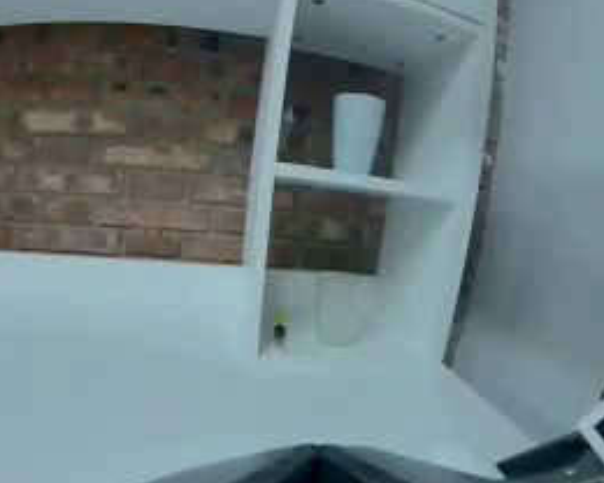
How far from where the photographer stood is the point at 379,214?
0.795m

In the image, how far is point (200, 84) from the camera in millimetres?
674

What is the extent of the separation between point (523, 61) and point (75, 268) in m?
1.100

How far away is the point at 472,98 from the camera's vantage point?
46.0 centimetres

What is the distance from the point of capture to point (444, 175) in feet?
1.697

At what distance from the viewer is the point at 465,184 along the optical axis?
471 mm

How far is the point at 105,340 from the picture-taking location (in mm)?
455

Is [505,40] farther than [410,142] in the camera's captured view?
Yes

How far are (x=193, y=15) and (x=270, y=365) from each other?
569mm

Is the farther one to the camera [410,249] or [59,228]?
[59,228]

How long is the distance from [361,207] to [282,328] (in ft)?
1.235

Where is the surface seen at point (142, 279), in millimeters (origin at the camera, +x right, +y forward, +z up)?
(-291, 614, -66)

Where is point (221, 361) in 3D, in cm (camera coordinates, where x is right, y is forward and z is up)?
(-10.7, 44.1, -15.6)

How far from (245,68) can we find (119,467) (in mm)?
700

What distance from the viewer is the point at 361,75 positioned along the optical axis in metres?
0.737

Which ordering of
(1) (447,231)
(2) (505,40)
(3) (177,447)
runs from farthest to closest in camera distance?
(2) (505,40) → (1) (447,231) → (3) (177,447)

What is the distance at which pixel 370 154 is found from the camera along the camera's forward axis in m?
0.531

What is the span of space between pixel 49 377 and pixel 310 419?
0.994ft

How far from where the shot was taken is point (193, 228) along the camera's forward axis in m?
0.712

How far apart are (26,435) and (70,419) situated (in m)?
0.045

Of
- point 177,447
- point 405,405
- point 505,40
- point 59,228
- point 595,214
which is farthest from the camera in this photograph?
point 505,40

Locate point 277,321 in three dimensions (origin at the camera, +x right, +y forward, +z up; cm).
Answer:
(-4.1, 56.6, -13.1)

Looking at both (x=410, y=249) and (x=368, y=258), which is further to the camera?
(x=368, y=258)
